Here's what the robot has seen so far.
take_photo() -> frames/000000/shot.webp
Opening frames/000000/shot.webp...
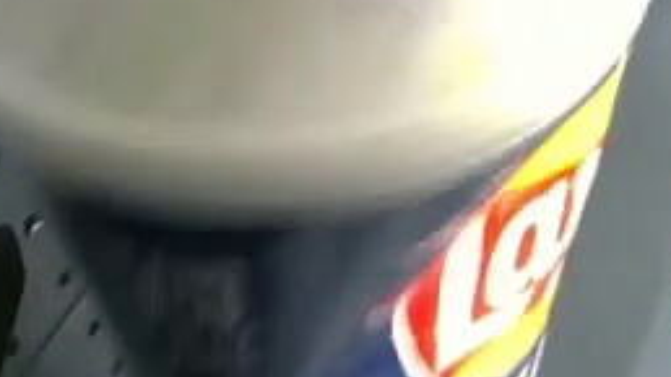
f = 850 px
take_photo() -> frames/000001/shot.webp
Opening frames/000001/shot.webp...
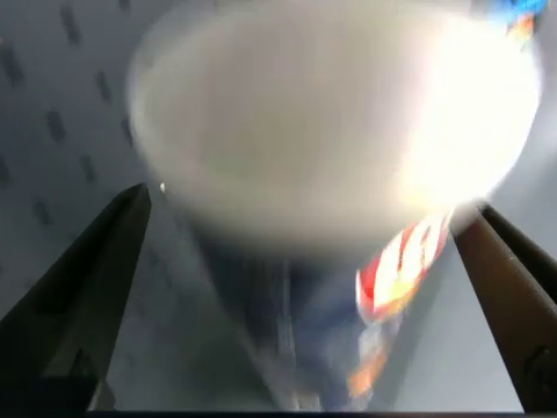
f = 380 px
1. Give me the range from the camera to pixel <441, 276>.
roughly 26.7 centimeters
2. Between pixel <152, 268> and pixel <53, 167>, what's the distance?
roughly 9.4 centimeters
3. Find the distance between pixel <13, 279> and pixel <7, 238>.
roughly 2.2 centimeters
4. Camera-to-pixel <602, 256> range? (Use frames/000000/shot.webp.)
roughly 31.1 centimeters
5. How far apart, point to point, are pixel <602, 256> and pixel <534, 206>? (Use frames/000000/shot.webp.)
roughly 22.6 centimeters
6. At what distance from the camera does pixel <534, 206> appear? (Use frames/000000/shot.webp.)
roughly 9.8 centimeters
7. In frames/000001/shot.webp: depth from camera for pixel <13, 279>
roughly 17.3 centimeters
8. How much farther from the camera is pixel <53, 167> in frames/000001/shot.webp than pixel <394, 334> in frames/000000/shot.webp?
7.4 centimeters
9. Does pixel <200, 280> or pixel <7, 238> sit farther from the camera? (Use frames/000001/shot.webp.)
pixel <200, 280>
